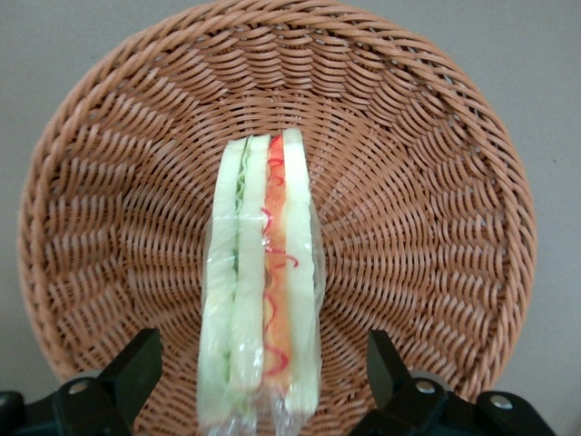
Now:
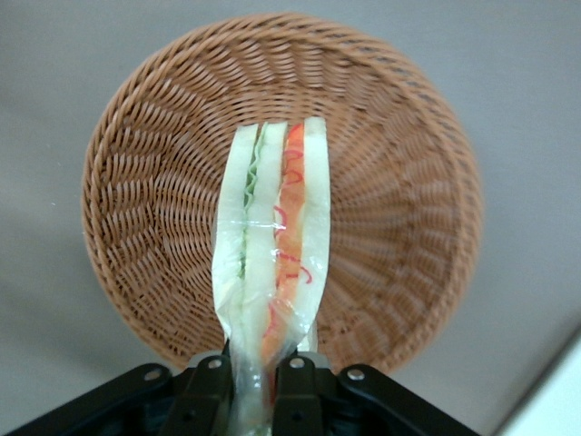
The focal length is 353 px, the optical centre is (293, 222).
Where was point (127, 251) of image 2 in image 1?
[78, 287]
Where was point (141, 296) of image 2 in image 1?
[90, 349]
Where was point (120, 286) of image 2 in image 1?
[62, 335]
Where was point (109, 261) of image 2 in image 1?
[50, 300]
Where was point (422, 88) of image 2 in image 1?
[472, 101]
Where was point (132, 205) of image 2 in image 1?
[91, 228]
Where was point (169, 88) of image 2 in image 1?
[154, 80]
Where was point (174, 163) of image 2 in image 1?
[152, 177]
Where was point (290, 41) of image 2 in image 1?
[312, 32]
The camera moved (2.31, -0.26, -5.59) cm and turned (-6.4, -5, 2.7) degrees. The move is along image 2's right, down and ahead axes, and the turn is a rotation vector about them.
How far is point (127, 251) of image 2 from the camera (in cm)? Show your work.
Match in image 1: (78, 287)
Lens distortion: small
With the camera's turn undone = (78, 287) rotated by (6.4, 5, -2.7) degrees = (123, 254)
Parallax in x = 123 - 127 = -4 px, too small to triangulate
Depth ≈ 28.9 cm
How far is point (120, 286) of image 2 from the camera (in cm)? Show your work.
Match in image 1: (62, 335)
Lens distortion: small
With the camera's turn undone = (62, 335) rotated by (6.4, 5, -2.7) degrees = (114, 298)
Parallax in y = 298 - 286 = 12 px
Pixels from centre = 298 - 222 = 76 px
Depth = (focal length × move down - pixels from centre × move ahead) / parallax = (353 × (-0.26) - 76 × (-5.59)) / 12 = (-91.78 - (-424.84)) / 12 = 333.06 / 12 = 27.8 cm
